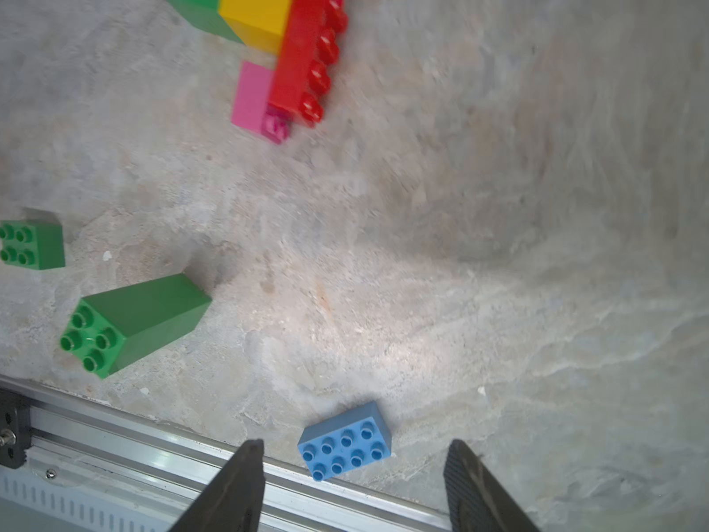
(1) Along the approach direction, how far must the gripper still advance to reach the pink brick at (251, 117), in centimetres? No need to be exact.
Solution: About 13 centimetres.
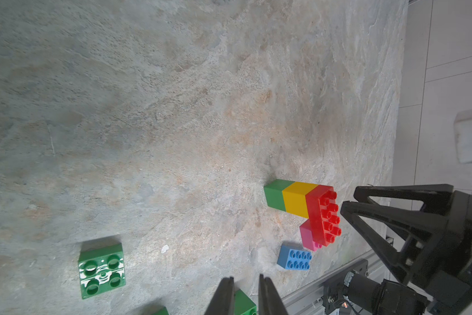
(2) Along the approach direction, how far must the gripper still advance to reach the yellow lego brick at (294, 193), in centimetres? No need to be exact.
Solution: About 15 centimetres.
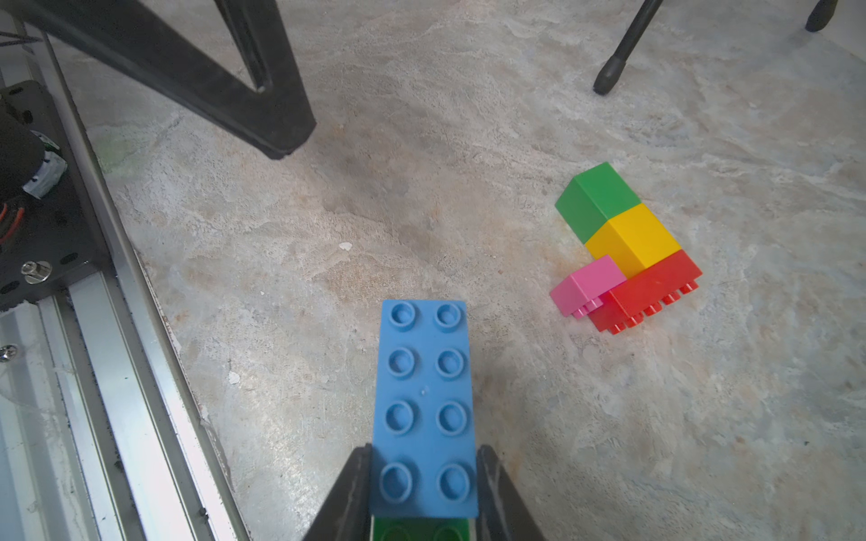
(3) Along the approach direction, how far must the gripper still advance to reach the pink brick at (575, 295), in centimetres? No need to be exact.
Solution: About 11 centimetres.
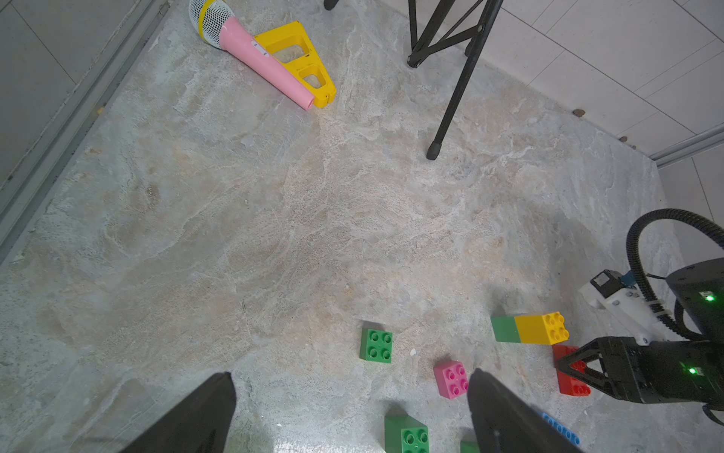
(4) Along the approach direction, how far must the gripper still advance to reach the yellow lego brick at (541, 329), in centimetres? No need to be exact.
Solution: About 17 centimetres.
